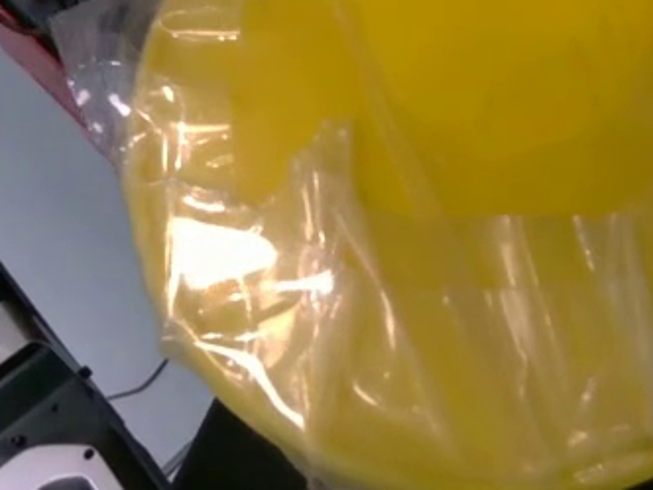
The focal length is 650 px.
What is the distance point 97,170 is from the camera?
164.7 cm

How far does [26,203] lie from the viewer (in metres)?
1.682

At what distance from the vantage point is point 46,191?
1.680 meters

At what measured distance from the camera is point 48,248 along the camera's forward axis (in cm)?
160.5

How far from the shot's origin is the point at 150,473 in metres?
0.459

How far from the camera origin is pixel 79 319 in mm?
1496

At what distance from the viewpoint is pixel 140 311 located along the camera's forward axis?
144.2 cm

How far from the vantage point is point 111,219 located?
1.561m
